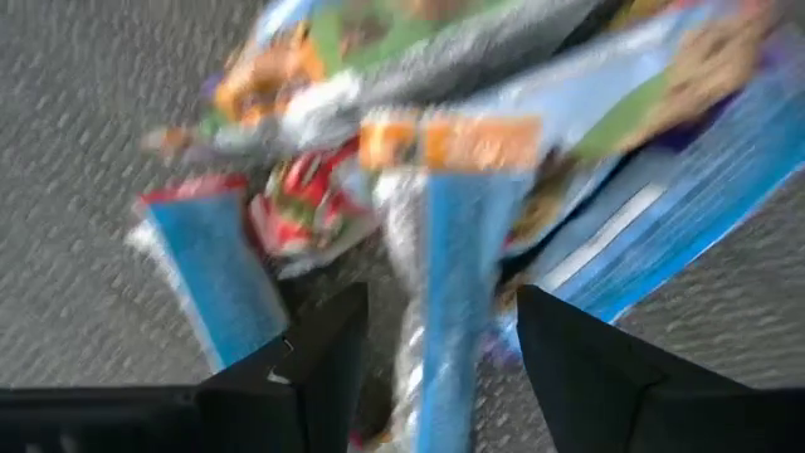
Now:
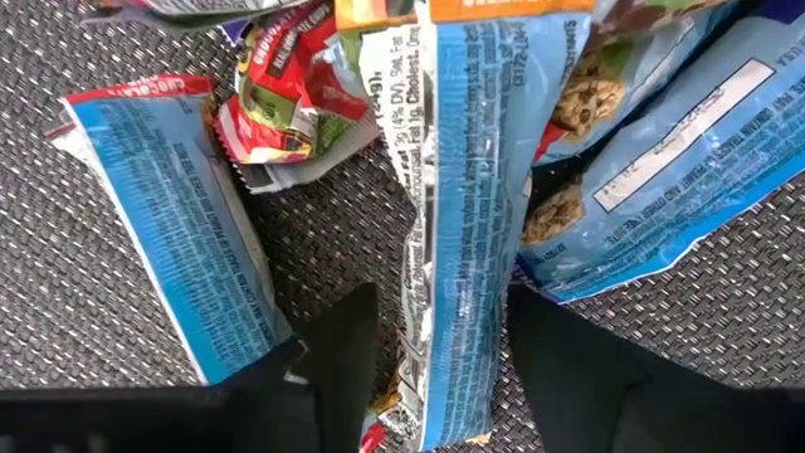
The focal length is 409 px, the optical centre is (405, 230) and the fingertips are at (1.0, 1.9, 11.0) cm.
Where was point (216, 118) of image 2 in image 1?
[249, 211]
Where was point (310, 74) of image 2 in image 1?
[328, 189]
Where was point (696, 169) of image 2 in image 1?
[615, 259]
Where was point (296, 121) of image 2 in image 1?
[316, 221]
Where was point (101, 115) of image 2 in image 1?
[170, 214]
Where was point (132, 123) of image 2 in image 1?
[192, 221]
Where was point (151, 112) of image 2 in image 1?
[204, 211]
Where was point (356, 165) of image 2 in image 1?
[360, 251]
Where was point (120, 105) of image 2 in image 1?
[182, 205]
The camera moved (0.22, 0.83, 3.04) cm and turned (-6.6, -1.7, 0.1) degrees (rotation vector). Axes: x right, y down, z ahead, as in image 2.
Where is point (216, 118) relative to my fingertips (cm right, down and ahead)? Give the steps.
In image 1: (249, 211)
Lens distortion: small
Corrected for the turn = (249, 211) rotated by (6.6, 1.7, -0.1) degrees = (261, 164)
Disparity in y = 164 - 118 = 46 px
Pixels from centre = 164 - 230 = -66 px
Depth = (focal length · move down - pixels from centre · move ahead) / disparity = (409 · 0.83 - (-66) · 3.04) / 46 = (339.47 - (-200.64)) / 46 = 540.11 / 46 = 11.7 cm
Right of the camera = (x - centre x) · depth / focal length = (216 - 405) · 11.7 / 409 = -5.4 cm
Down from the camera = (y - centre y) · depth / focal length = (118 - 230) · 11.7 / 409 = -3.2 cm
From the fingertips = (right, down, depth) - fingertips = (-5.4, -3.2, 11.7) - (1.0, 1.9, 11.0) = (-6.4, -5.1, 0.7) cm
If I closed now, would that point be between the fingertips? no
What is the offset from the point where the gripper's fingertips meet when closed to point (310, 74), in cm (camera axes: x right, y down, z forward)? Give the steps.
In image 1: (328, 189)
Lens distortion: small
Corrected for the turn = (328, 189) rotated by (6.6, 1.7, -0.1) degrees = (339, 141)
Disparity in y = 141 - 74 = 67 px
Pixels from centre = 141 - 230 = -89 px
Depth = (focal length · move down - pixels from centre · move ahead) / disparity = (409 · 0.83 - (-89) · 3.04) / 67 = (339.47 - (-270.56)) / 67 = 610.03 / 67 = 9.1 cm
Right of the camera = (x - centre x) · depth / focal length = (310 - 405) · 9.1 / 409 = -2.1 cm
Down from the camera = (y - centre y) · depth / focal length = (74 - 230) · 9.1 / 409 = -3.5 cm
From the fingertips = (right, down, depth) - fingertips = (-2.1, -3.5, 9.1) - (1.0, 1.9, 11.0) = (-3.1, -5.4, -1.9) cm
If I closed now, would that point be between the fingertips? no
